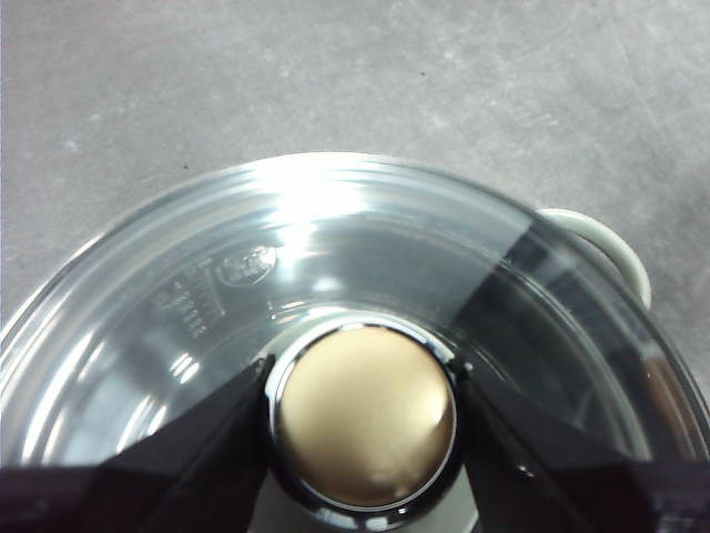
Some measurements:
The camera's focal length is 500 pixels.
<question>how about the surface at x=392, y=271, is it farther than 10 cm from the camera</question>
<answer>Yep.</answer>
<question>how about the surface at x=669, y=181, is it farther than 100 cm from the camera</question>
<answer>Nope.</answer>
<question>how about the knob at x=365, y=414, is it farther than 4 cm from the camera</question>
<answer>Yep.</answer>
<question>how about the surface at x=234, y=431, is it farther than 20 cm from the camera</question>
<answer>Nope.</answer>
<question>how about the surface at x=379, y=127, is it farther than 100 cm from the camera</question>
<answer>Nope.</answer>
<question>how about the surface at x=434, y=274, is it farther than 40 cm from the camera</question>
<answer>Nope.</answer>
